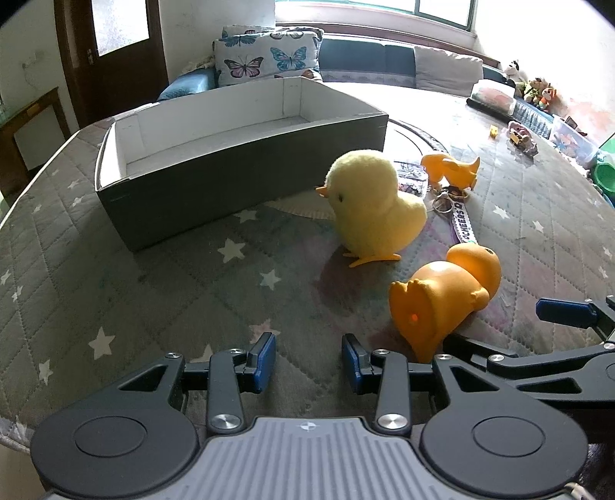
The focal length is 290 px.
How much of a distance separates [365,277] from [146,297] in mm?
169

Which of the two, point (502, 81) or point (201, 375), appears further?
point (502, 81)

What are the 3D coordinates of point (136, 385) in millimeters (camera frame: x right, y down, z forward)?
(-55, 36, 73)

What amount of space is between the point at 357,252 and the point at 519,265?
0.17 meters

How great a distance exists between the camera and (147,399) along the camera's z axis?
0.06m

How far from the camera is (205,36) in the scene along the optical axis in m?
1.33

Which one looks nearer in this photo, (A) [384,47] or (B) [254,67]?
(B) [254,67]

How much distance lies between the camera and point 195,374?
0.302ft

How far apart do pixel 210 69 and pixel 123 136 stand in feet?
4.85

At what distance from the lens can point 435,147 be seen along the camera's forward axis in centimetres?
37.1

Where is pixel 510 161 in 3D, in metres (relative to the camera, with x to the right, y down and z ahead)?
(0.342, -0.187, 0.373)

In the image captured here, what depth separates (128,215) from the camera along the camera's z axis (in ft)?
0.62

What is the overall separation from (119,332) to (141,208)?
9.7 centimetres

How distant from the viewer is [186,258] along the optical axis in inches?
8.65

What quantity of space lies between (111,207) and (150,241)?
5.1 cm

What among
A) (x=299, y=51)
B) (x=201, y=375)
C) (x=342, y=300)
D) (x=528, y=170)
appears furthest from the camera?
(x=299, y=51)

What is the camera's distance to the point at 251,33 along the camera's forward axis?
4.122 feet

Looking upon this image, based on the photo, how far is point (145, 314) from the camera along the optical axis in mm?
186

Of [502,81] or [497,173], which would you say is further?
[502,81]

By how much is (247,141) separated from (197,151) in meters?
0.16

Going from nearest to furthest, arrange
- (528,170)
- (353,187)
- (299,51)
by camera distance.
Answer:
(353,187) < (528,170) < (299,51)

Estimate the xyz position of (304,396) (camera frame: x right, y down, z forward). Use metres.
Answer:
(-0.003, 0.074, 0.156)

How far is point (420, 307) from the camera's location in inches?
5.79
